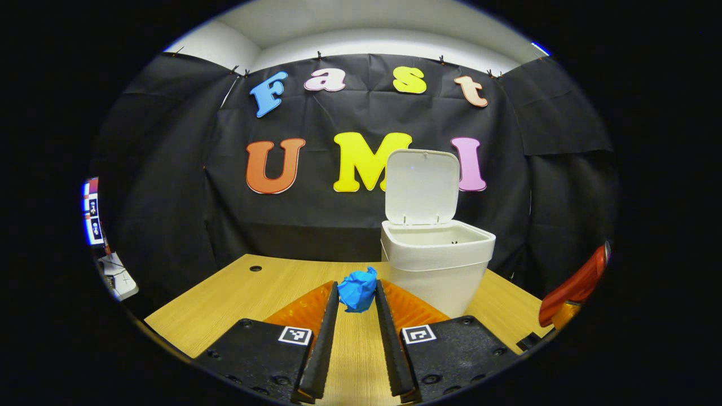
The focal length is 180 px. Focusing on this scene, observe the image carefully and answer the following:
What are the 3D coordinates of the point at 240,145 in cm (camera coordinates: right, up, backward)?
(-54.0, 32.3, -65.8)

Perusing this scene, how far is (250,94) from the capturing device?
24.84 inches

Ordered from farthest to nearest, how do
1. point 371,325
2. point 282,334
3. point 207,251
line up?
1. point 207,251
2. point 371,325
3. point 282,334

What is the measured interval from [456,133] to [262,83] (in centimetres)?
103.0

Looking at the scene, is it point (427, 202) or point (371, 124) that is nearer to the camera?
point (427, 202)

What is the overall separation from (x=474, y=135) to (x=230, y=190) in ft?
3.863

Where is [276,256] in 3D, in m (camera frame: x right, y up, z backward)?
(-0.358, -0.250, -0.711)

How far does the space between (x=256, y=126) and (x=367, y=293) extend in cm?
87.4

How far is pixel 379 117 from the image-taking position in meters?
0.719

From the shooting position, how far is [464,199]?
714 millimetres

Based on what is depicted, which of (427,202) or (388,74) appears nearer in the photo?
(427,202)

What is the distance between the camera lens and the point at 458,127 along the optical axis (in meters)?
0.694

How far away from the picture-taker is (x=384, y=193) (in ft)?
2.360

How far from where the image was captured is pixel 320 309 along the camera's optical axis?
94mm

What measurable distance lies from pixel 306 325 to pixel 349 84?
0.983 meters

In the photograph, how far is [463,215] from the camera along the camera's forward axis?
0.721 metres

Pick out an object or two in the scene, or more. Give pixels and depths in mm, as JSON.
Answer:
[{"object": "light wooden desktop", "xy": [225, 299], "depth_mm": 346}, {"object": "crumpled blue paper ball", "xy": [357, 288], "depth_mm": 129}, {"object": "white plastic desktop bin", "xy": [437, 262], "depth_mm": 231}]

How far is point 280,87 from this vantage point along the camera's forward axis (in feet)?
2.148
